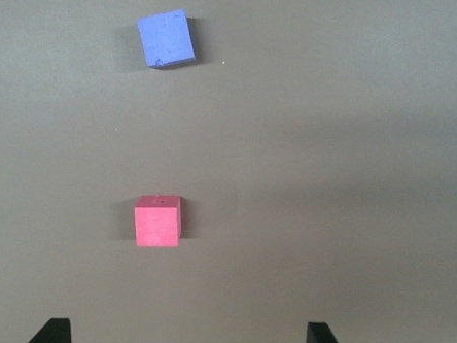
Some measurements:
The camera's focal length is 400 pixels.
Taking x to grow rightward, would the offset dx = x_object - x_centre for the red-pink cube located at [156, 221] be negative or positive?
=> Negative
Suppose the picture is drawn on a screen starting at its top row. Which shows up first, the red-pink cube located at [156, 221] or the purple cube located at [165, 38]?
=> The purple cube
